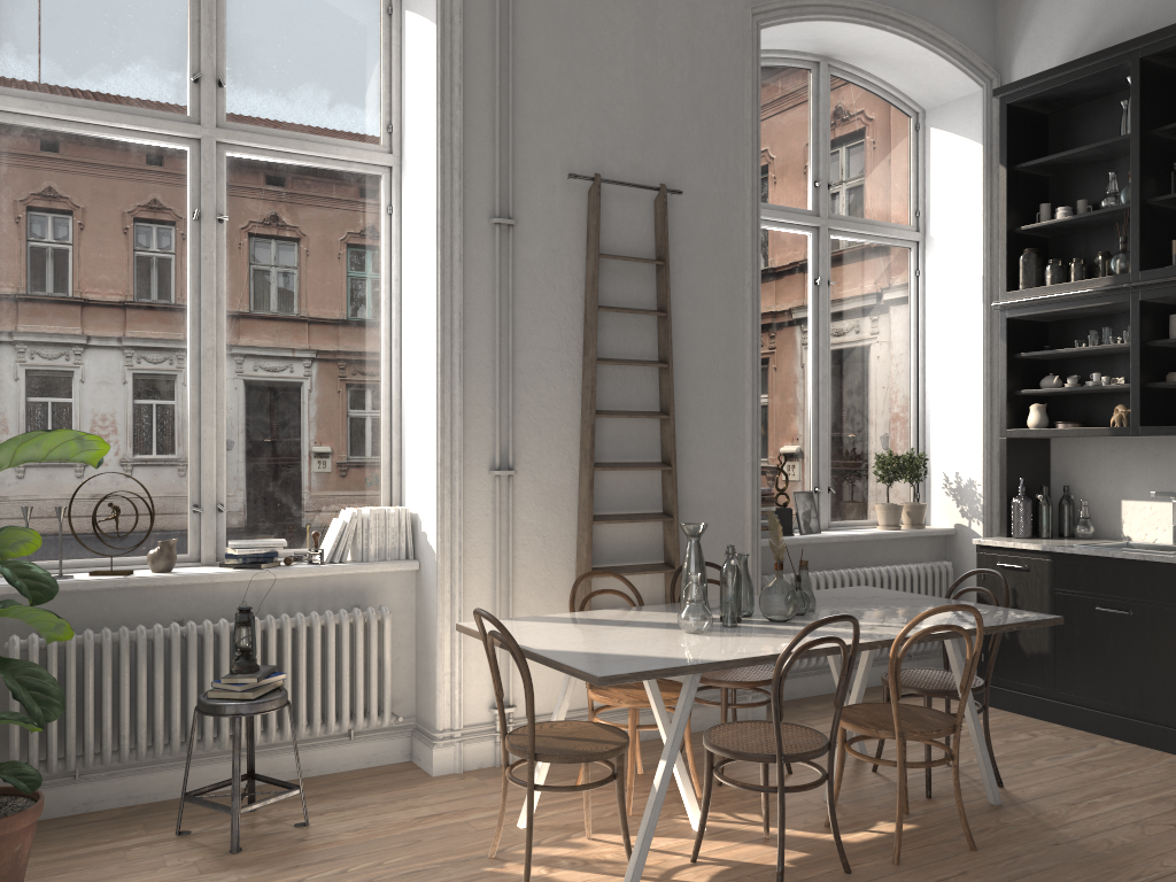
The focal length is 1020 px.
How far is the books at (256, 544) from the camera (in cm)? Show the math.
Opposite edges: (227, 547), (286, 544)
True size ≈ 26.6 cm
Size in the image = √((286 − 227)² + (547 − 544)²) = 59 px
Distance = focal length × true size ÷ size in the image = 1020 × 26.6 ÷ 59 = 459.9 cm
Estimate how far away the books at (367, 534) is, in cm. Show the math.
Opposite edges: (368, 507), (366, 562)
True size ≈ 25.6 cm
Size in the image = √((368 − 366)² + (562 − 507)²) = 55 px
Distance = focal length × true size ÷ size in the image = 1020 × 25.6 ÷ 55 = 474.8 cm
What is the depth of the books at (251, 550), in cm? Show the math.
Opposite edges: (225, 550), (285, 549)
True size ≈ 26.1 cm
Size in the image = √((285 − 225)² + (550 − 549)²) = 60 px
Distance = focal length × true size ÷ size in the image = 1020 × 26.1 ÷ 60 = 443.7 cm
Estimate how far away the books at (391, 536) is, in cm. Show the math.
Opposite edges: (392, 507), (393, 560)
True size ≈ 25.4 cm
Size in the image = √((393 − 392)² + (560 − 507)²) = 53 px
Distance = focal length × true size ÷ size in the image = 1020 × 25.4 ÷ 53 = 488.8 cm
